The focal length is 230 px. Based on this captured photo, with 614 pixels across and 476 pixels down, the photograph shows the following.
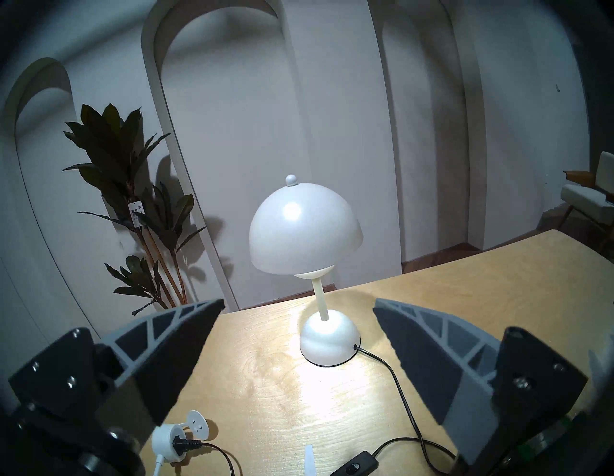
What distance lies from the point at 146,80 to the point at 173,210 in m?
0.729

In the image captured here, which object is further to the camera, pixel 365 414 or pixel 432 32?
pixel 432 32

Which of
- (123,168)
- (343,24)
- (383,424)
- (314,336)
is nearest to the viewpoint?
(383,424)

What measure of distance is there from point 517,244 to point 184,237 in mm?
1587

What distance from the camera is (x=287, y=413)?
13.13 inches

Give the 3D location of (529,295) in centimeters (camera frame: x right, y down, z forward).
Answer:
(48.2, 12.6, 40.9)

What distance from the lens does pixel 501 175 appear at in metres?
1.659

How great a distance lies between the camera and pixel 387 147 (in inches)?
56.87

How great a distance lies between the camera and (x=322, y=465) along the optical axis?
254mm

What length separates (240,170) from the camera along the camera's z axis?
1516 millimetres

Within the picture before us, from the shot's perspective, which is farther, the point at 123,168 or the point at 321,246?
the point at 123,168

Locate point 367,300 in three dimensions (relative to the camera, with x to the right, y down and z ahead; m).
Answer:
(0.150, 0.148, 0.535)

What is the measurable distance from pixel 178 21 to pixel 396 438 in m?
2.025

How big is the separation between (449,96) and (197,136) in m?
1.853

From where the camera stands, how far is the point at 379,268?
1755mm

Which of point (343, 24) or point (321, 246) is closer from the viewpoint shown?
point (321, 246)

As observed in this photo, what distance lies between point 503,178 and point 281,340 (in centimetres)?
218.1

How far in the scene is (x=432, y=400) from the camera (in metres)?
0.069

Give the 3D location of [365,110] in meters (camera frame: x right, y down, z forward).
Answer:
(0.379, -0.764, 1.347)

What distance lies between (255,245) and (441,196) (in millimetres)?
1983

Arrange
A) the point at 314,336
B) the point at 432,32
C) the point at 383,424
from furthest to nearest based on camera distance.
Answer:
the point at 432,32, the point at 314,336, the point at 383,424

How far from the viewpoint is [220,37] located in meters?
1.221

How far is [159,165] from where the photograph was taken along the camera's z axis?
1.236m
